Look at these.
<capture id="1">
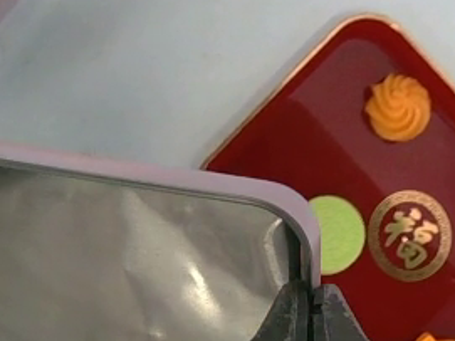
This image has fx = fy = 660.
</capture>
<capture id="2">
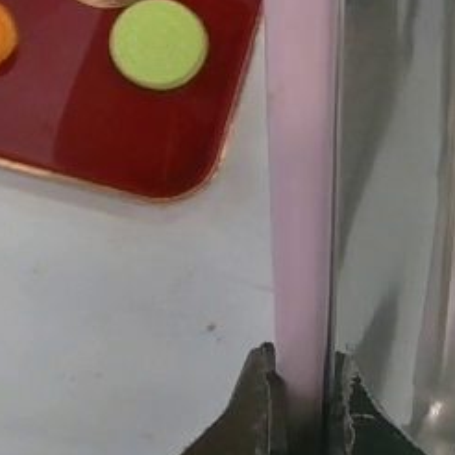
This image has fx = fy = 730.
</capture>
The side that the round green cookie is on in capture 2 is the left.
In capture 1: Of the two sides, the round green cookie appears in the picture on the right.
